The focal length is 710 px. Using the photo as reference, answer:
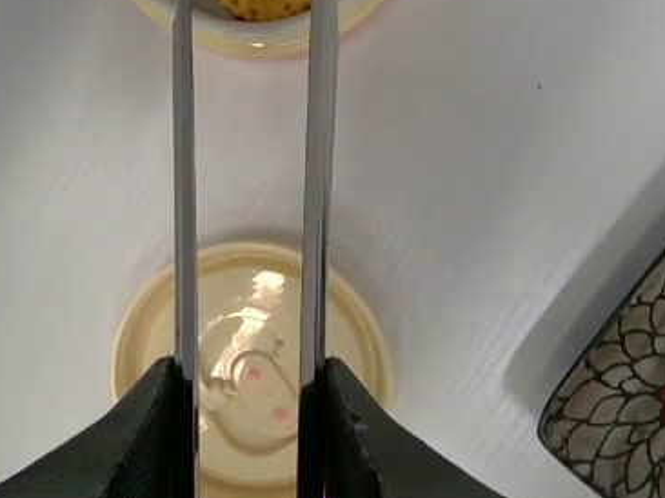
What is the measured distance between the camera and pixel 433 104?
28.5 centimetres

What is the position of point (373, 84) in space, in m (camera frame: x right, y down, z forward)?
(0.016, -0.065, 0.285)

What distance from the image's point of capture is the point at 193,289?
0.292 m

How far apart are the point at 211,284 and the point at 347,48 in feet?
0.358

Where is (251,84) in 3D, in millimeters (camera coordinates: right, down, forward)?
(-33, -66, 287)

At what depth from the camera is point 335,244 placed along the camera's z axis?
0.967 feet

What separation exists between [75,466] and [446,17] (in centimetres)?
23.9

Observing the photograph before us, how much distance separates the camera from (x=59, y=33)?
0.287 metres

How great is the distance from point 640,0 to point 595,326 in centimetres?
12.5

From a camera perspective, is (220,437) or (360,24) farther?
(220,437)

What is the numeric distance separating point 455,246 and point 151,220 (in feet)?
0.413

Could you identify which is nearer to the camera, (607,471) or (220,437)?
(607,471)

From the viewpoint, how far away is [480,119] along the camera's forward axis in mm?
286

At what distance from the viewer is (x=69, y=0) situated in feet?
0.934

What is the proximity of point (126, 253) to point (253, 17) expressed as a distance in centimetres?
11.5

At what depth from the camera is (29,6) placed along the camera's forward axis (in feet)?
0.936

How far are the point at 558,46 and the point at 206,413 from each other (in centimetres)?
20.4

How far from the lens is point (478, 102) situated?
285mm

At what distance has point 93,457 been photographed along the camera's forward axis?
87 millimetres

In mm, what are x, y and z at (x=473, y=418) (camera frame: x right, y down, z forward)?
(59, 71, 303)
